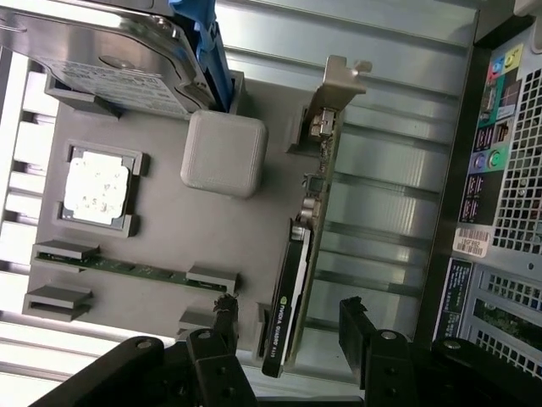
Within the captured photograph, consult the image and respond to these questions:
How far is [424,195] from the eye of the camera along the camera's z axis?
0.874 feet

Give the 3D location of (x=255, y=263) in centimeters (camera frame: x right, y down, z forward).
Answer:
(-1.2, 4.3, 26.1)

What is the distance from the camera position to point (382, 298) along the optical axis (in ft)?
0.882

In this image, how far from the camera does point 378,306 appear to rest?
26.9 centimetres

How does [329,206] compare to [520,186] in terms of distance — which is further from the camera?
[329,206]

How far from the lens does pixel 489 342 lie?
0.224 metres

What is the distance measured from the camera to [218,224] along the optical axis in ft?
0.851

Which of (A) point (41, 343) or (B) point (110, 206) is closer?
(B) point (110, 206)

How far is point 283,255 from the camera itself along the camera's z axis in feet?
0.624

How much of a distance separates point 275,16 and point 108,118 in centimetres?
15.2

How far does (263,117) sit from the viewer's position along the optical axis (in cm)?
25.9

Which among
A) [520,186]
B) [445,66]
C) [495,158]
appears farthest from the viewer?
[445,66]

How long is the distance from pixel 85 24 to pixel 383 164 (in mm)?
219

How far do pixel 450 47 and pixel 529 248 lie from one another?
17.0 centimetres

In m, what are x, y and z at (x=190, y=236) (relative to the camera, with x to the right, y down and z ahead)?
(-0.062, 0.022, 0.259)

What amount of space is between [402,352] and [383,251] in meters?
0.183

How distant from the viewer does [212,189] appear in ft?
0.399

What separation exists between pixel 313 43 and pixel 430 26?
94mm

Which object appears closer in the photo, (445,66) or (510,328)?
(510,328)

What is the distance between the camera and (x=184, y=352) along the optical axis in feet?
0.335

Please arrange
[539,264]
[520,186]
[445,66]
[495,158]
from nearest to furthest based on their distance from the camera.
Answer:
[539,264] → [520,186] → [495,158] → [445,66]

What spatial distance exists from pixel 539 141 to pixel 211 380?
0.219 m

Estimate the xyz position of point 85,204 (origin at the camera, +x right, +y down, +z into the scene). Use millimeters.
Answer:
(-134, -2, 240)
